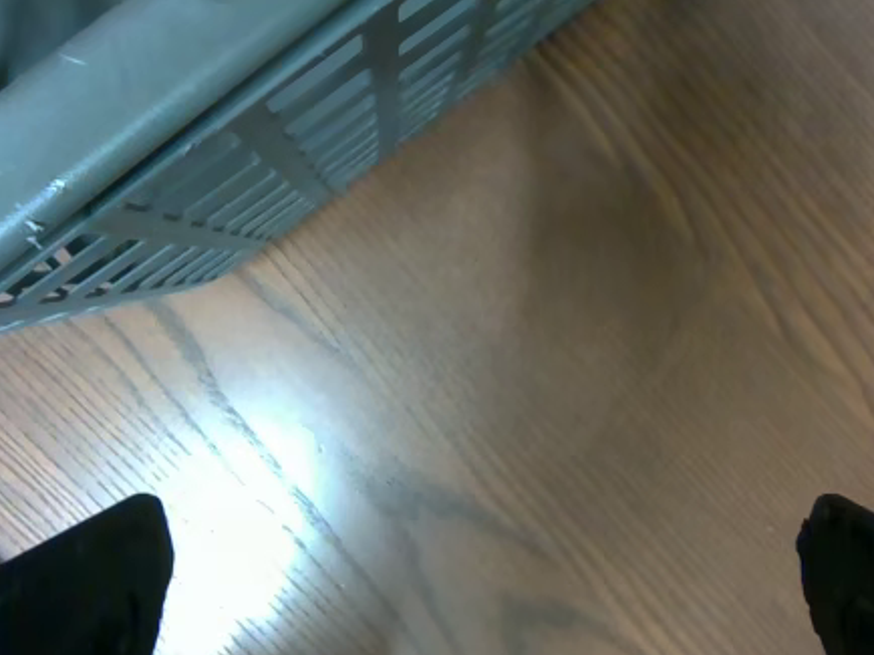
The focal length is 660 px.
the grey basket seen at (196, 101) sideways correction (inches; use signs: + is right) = -1.4
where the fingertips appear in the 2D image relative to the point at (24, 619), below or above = above
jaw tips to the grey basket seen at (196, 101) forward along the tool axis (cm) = 1.5
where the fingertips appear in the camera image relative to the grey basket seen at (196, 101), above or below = below
